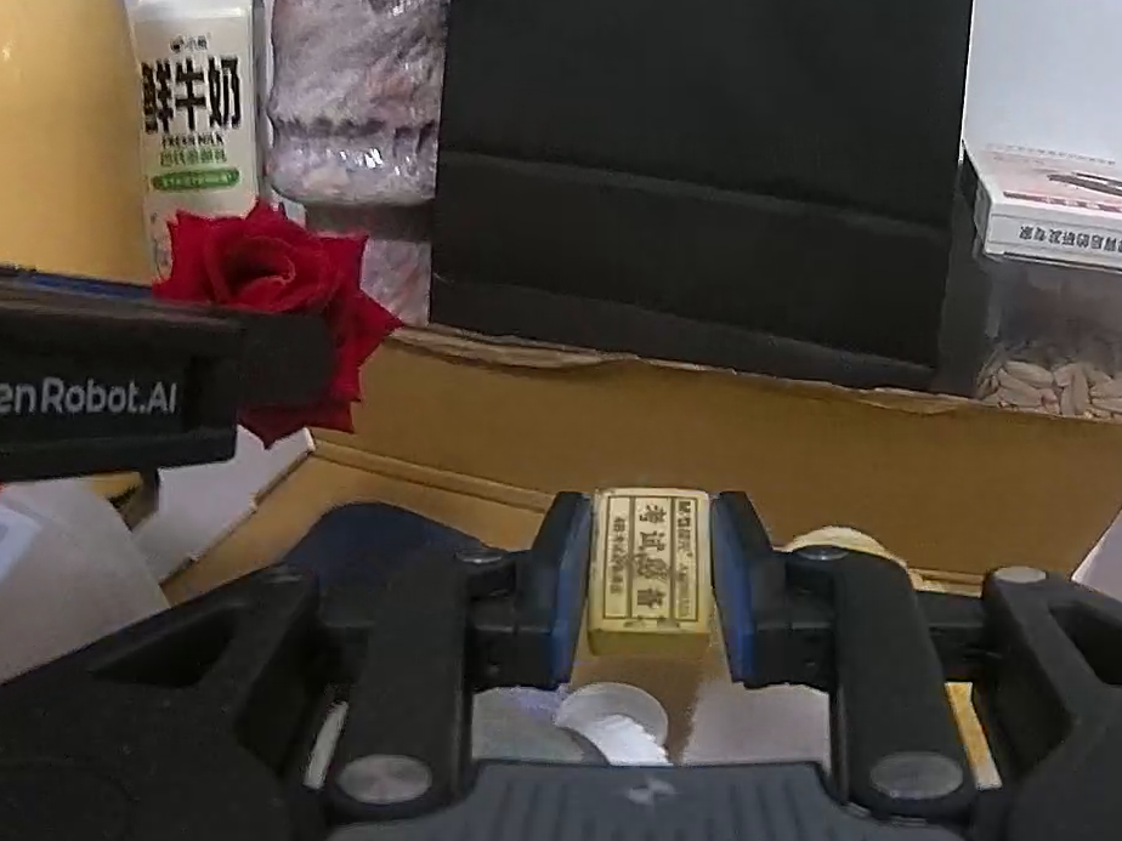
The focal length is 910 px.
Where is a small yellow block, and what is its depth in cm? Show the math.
Position in the image: (649, 566)
Opposite edges: (647, 655), (655, 488)
Size in pixels = sqrt((655 - 647)^2 + (655 - 488)^2) = 167 px
Actual size: about 2.3 cm
Depth = focal length * actual size / size in pixels = 910 * 2.3 / 167 = 12.5 cm
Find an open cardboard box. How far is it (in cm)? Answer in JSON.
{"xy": [755, 424], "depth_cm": 28.3}
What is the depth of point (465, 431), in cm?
32.1
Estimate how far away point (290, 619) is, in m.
0.08
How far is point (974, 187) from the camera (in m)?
0.37
